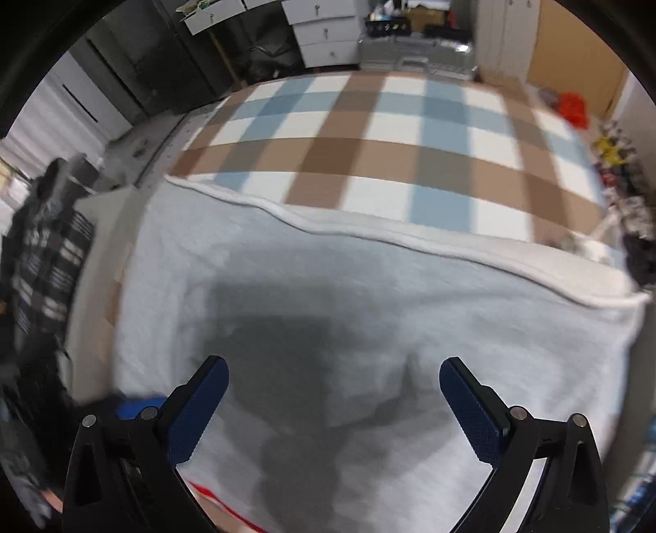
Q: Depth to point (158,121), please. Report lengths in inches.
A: 48.2in
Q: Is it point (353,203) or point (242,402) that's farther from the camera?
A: point (353,203)
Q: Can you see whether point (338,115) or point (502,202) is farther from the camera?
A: point (338,115)
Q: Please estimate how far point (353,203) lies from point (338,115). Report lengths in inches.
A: 6.0in
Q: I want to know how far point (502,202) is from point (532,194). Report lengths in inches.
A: 1.8in
